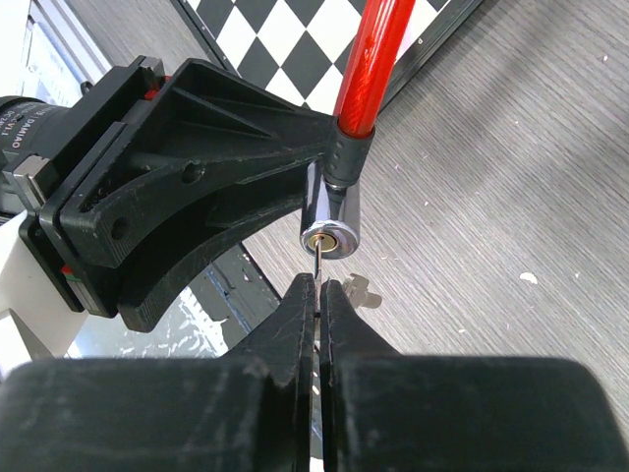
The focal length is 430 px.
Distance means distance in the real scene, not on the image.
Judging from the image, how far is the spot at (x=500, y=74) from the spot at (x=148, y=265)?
About 226 millimeters.
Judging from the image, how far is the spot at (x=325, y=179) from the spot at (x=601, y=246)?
About 177 millimeters.
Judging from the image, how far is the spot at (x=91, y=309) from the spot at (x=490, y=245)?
About 233 millimeters.
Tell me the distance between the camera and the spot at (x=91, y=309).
About 163 millimeters.
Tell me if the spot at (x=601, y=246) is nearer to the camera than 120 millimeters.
No.
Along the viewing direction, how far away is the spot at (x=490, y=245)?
About 278 millimeters.
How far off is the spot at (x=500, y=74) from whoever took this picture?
About 254 millimeters.
